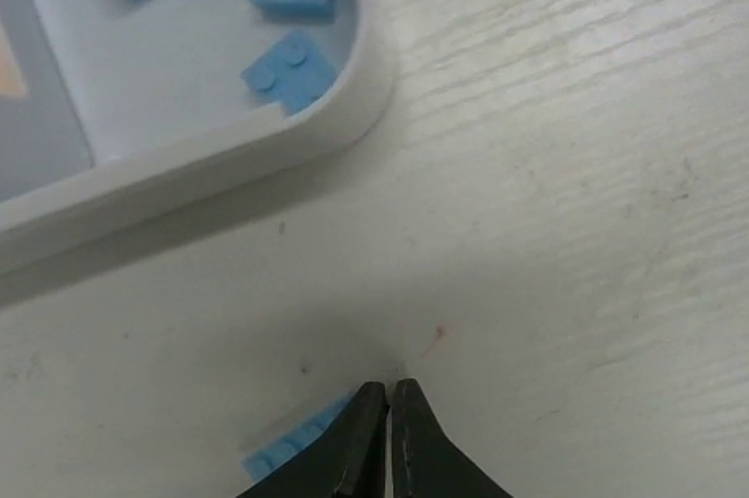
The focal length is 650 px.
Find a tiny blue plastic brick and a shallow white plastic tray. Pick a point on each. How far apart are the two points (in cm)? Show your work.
Tiny blue plastic brick: at (290, 76), depth ~ 13.1 cm
Shallow white plastic tray: at (117, 117), depth ~ 14.4 cm
Offset across the image ~ 4.2 cm
Depth offset = 14.4 - 13.1 = 1.3 cm
Distance = sqrt(offset across the image**2 + depth offset**2) = sqrt(4.2**2 + 1.3**2) = 4.4 cm
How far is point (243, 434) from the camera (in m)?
0.157
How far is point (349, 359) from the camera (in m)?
0.152
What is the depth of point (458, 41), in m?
0.138
